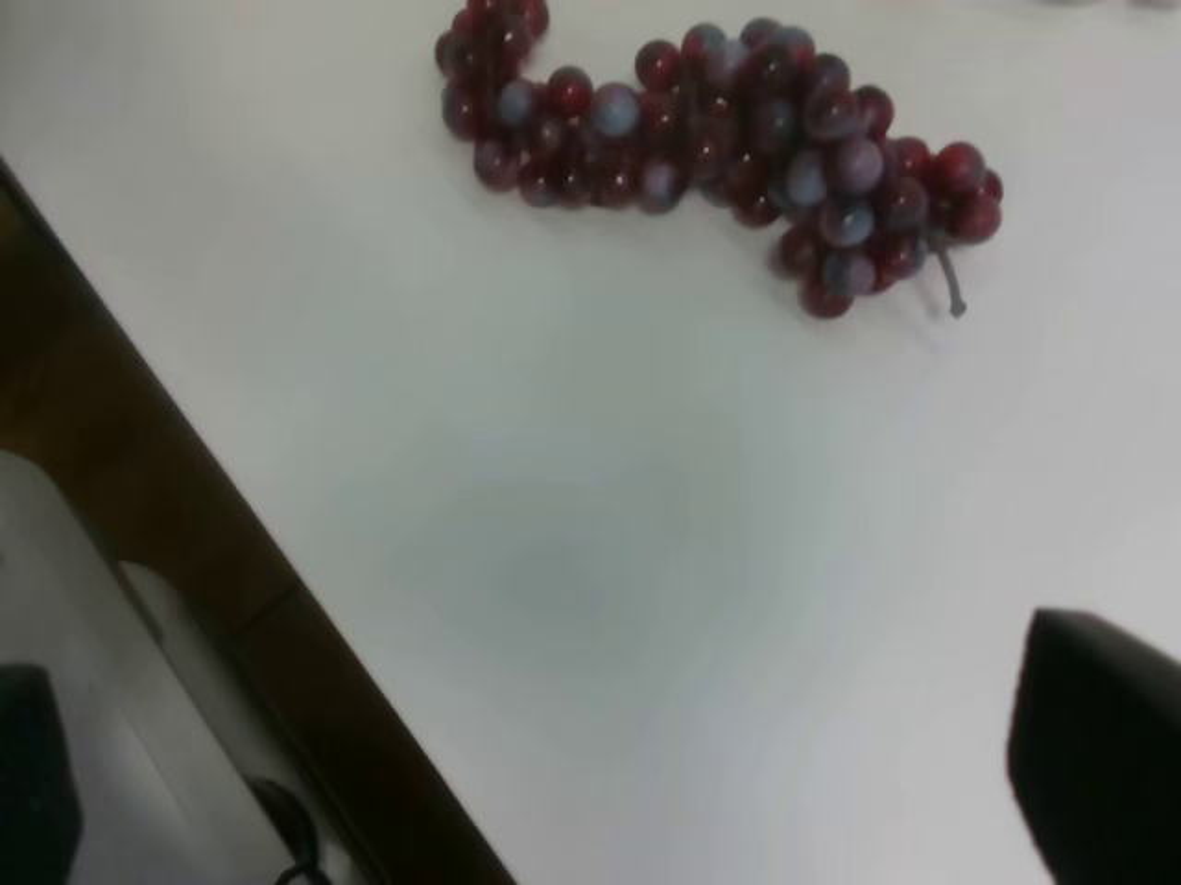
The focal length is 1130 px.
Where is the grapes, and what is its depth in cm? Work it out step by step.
Position in the image: (739, 129)
Opposite edges: (445, 31), (985, 241)
Apparent size = √((985 - 445)² + (241 - 31)²) = 579 px
Real size ≈ 22.0 cm
Depth = focal length × real size / apparent size = 1130 × 22.0 / 579 = 42.9 cm
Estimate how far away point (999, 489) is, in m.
0.368
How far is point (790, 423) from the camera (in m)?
0.382
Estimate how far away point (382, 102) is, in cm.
45.2
